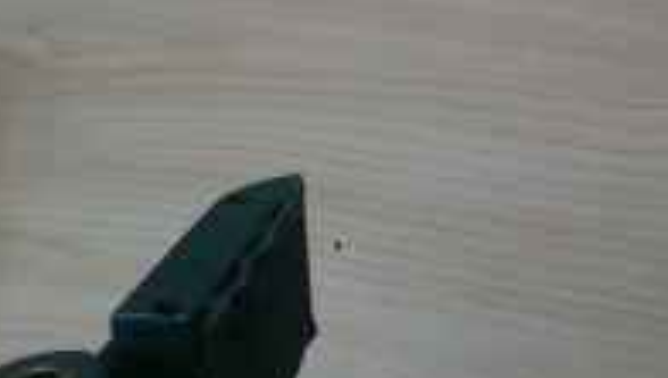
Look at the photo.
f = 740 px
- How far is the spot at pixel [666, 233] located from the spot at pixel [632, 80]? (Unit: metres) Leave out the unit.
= 0.057
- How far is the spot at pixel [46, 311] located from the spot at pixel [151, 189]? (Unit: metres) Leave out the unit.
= 0.044
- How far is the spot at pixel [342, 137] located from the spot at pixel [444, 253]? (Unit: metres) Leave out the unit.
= 0.055
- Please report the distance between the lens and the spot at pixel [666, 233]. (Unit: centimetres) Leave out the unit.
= 16.9
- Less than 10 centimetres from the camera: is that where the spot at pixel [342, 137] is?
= no
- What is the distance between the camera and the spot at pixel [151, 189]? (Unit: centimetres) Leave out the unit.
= 22.9
